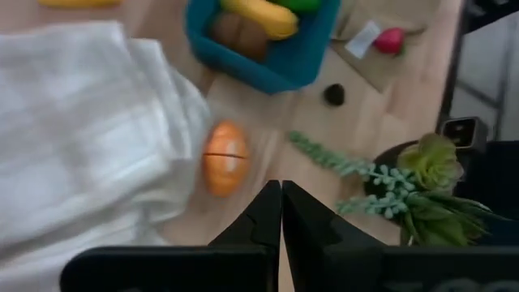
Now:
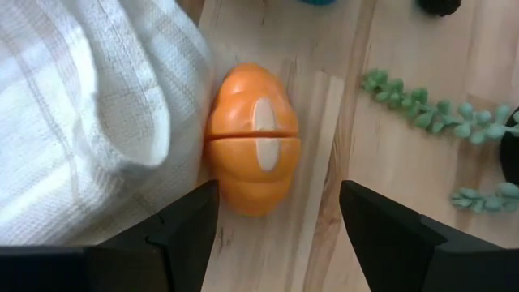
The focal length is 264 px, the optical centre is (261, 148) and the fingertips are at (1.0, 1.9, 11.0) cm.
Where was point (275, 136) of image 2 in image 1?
[236, 157]
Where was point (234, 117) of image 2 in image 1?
[218, 146]
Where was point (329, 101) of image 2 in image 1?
[269, 144]
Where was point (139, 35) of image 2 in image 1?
[183, 105]
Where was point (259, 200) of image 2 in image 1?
[225, 186]
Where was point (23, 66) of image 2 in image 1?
[134, 115]
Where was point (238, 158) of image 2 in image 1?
[217, 164]
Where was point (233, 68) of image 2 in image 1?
[220, 123]
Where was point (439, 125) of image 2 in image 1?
[328, 164]
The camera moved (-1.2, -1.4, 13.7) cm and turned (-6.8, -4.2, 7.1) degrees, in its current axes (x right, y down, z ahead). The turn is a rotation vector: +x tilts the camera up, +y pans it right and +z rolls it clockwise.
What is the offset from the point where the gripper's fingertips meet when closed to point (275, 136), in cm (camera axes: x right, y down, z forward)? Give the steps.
Match in image 1: (236, 157)
Lens distortion: small
With the camera's turn undone = (236, 157) rotated by (6.8, 4.2, -7.1) degrees = (255, 128)
Disparity in x = 255 - 275 = -20 px
Pixels from centre = 255 - 261 = -6 px
Depth = (focal length * move right - pixels from centre * move ahead) / disparity = (264 * (-1.2) - (-6) * 13.7) / (-20) = (-316.8 - (-82.2)) / (-20) = -234.6 / (-20) = 11.7 cm
Right of the camera = (x - centre x) * depth / focal length = (275 - 261) * 11.7 / 264 = 0.6 cm
Down from the camera = (y - centre y) * depth / focal length = (136 - 148) * 11.7 / 264 = -0.5 cm
From the fingertips = (right, down, depth) - fingertips = (0.6, -0.5, 11.7) - (1.0, 1.9, 11.0) = (-0.4, -2.4, 0.7) cm
Between the fingers? no
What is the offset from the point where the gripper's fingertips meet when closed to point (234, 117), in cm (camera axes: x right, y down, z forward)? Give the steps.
Match in image 1: (218, 146)
Lens distortion: small
With the camera's turn undone = (218, 146) rotated by (6.8, 4.2, -7.1) degrees = (236, 119)
Disparity in x = 236 - 234 = 2 px, too small to triangulate
Depth by eye ~ 10.8 cm
Right of the camera = (x - centre x) * depth / focal length = (234 - 261) * 10.8 / 264 = -1.1 cm
Down from the camera = (y - centre y) * depth / focal length = (117 - 148) * 10.8 / 264 = -1.3 cm
From the fingertips = (right, down, depth) - fingertips = (-1.1, -1.3, 10.8) - (1.0, 1.9, 11.0) = (-2.1, -3.2, -0.2) cm
Between the fingers? no
